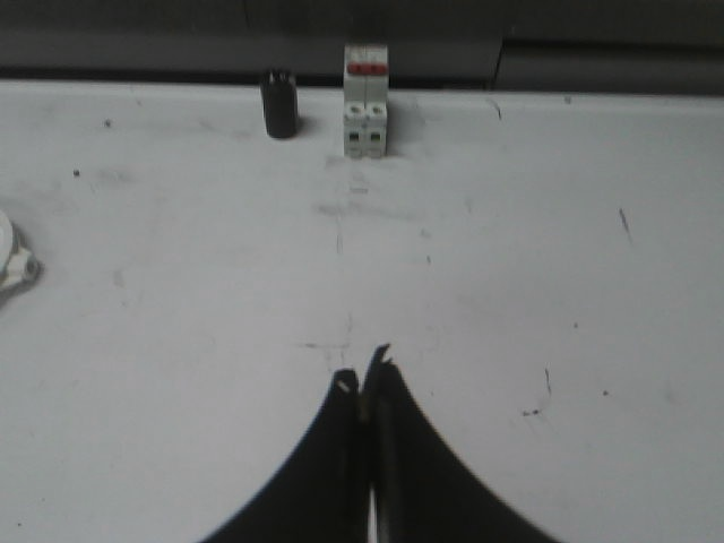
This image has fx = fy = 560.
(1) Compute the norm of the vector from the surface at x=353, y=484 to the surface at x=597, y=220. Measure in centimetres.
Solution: They're about 42.0 cm apart.
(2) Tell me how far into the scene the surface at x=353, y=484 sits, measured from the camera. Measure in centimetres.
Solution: Its depth is about 7.4 cm.
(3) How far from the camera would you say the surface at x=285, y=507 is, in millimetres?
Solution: 68 mm, roughly.
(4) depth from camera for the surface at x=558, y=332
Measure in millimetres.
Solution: It's roughly 377 mm from the lens.
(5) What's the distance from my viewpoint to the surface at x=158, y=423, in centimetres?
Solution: Looks like 33.2 cm.
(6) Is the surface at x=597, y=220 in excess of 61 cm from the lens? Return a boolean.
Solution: false
